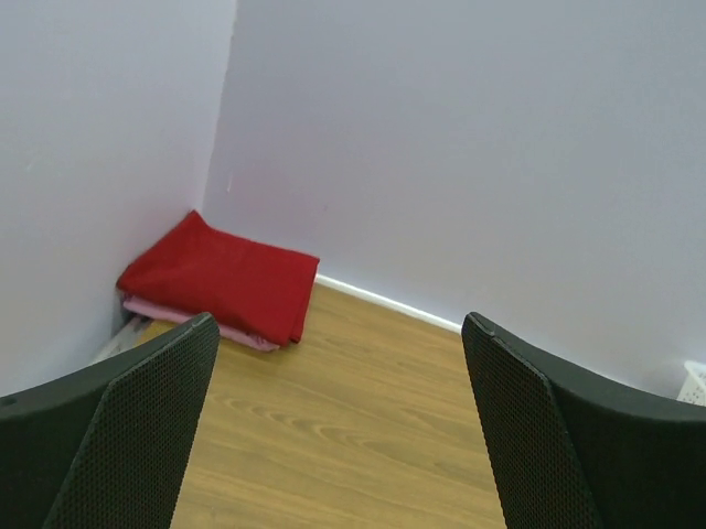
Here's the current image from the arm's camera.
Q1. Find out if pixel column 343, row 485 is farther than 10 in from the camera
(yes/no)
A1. Yes

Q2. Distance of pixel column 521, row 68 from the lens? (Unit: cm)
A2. That's 61.2 cm.

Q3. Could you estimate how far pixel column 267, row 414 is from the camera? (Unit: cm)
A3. About 52.0 cm from the camera.

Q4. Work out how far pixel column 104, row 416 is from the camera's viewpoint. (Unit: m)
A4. Depth: 0.084 m.

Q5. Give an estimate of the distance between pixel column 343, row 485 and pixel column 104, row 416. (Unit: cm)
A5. 44.8 cm or so.

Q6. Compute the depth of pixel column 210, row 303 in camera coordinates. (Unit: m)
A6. 0.584 m.

